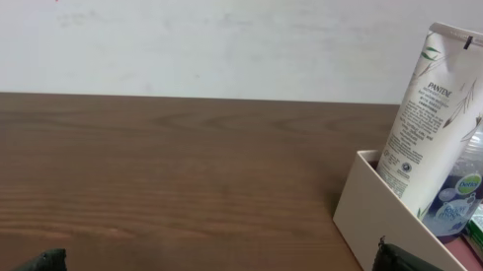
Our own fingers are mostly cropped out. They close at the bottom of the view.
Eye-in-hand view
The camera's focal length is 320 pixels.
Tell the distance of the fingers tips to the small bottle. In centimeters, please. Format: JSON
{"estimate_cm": 29.3}
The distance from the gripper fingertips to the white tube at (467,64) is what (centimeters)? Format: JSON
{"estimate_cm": 22.8}
